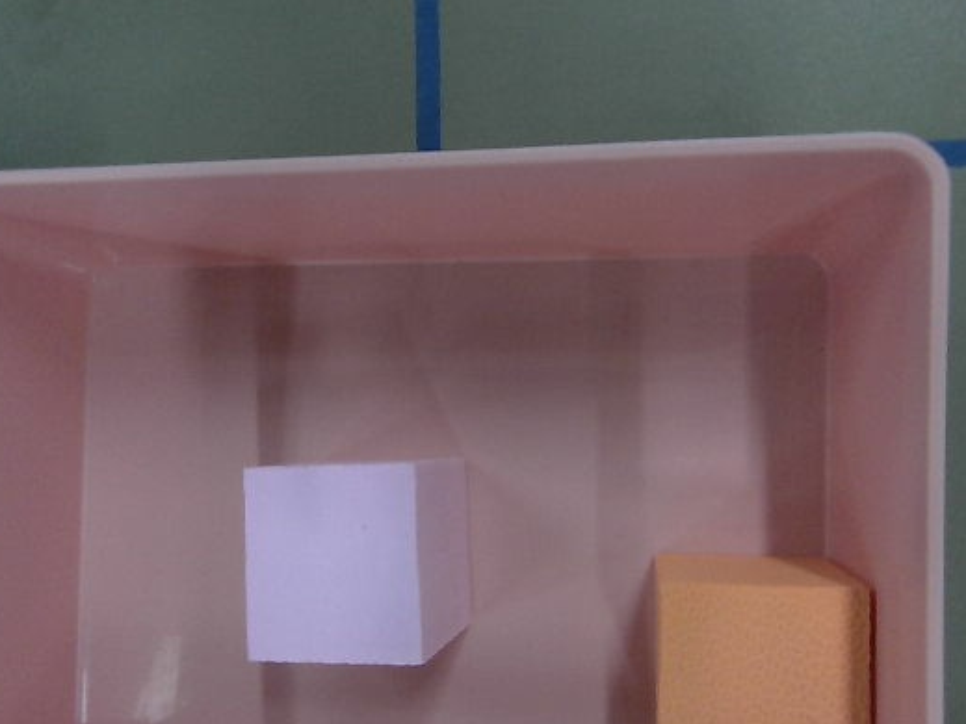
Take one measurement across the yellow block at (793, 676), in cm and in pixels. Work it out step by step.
Actual span: about 6.2 cm
Opposite edges: (658, 676), (870, 676)
Span in pixels = 870 - 658 = 212 px
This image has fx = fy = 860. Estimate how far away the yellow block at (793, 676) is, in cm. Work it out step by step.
Depth = focal length * actual span / span in pixels = 860 * 6.2 / 212 = 25.2 cm
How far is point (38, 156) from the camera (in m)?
0.378
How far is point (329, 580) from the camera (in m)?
0.280
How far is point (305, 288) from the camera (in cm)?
35.1
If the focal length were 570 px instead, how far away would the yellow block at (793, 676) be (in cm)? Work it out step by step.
Depth = focal length * actual span / span in pixels = 570 * 6.2 / 212 = 16.7 cm
